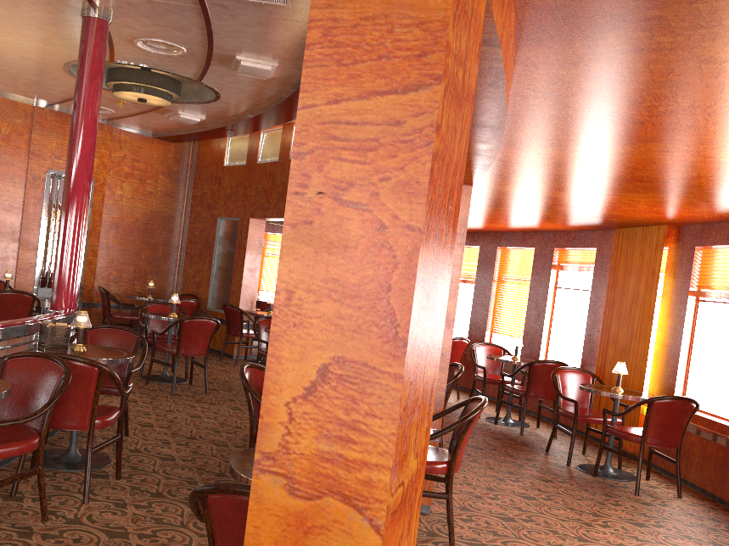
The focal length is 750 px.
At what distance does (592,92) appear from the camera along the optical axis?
303 centimetres

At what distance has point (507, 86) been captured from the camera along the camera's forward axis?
2.48 meters

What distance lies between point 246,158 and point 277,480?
10157 mm

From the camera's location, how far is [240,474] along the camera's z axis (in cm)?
244

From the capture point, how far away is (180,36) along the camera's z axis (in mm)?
6302

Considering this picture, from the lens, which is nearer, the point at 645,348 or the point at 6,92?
the point at 645,348

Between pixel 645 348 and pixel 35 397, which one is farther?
pixel 645 348

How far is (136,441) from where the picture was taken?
5.46 m

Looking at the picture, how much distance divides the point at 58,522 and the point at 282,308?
9.59ft

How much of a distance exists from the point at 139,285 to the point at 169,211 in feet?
4.23

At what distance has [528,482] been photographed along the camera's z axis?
5775 mm

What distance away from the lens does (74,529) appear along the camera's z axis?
11.9 ft

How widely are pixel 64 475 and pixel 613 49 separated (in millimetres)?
3799

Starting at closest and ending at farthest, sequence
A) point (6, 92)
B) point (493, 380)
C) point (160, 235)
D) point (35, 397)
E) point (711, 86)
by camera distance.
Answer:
point (711, 86)
point (35, 397)
point (493, 380)
point (6, 92)
point (160, 235)

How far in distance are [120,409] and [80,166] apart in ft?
7.44

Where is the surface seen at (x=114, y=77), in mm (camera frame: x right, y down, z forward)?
(-2619, -2043, 7884)

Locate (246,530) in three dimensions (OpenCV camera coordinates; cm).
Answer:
(-22, 49, 140)

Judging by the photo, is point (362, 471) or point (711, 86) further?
point (711, 86)

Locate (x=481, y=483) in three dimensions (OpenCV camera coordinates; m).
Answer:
(0.87, 1.57, 5.56)

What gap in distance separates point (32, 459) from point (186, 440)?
1406 mm

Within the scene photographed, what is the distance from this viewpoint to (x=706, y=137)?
11.6 ft

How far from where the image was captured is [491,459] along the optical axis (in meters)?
6.41

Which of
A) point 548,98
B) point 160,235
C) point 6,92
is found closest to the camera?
point 548,98
